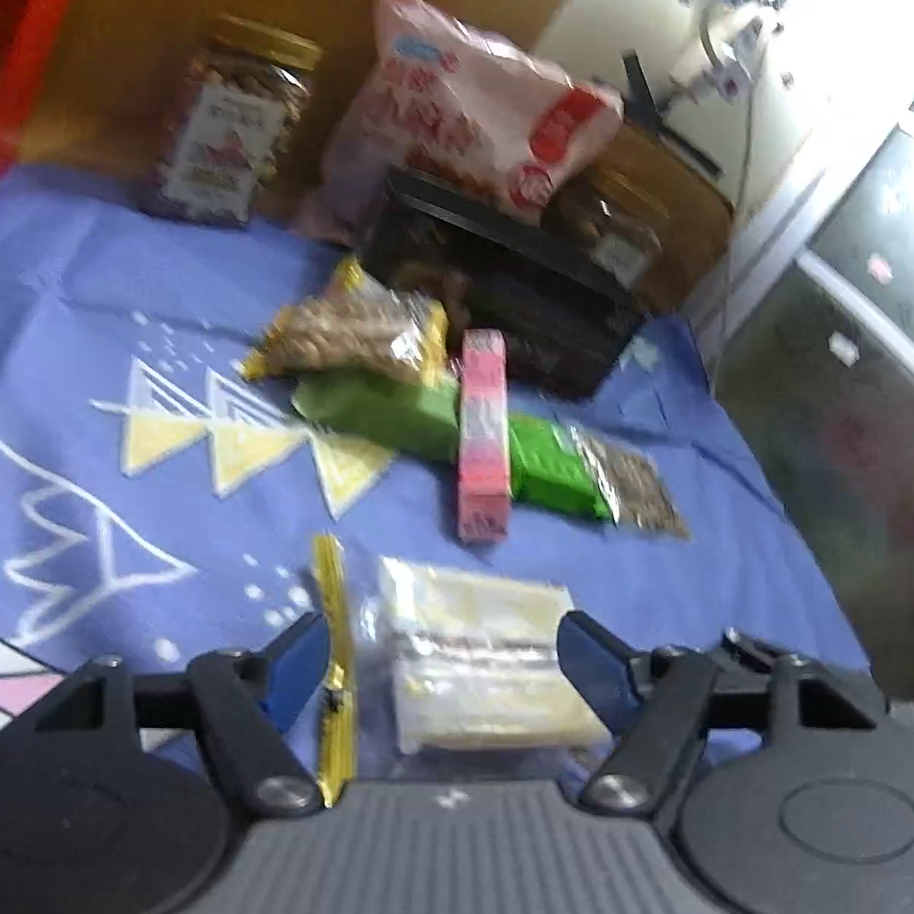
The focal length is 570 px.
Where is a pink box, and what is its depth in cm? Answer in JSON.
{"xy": [484, 434], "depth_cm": 26.3}
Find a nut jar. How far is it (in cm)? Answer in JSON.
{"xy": [233, 130], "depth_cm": 30.5}
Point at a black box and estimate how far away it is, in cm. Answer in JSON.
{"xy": [514, 290], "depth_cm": 34.5}
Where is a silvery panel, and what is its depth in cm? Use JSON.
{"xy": [909, 335], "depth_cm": 47.5}
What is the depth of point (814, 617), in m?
0.395
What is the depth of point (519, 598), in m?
0.185
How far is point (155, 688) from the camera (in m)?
0.084
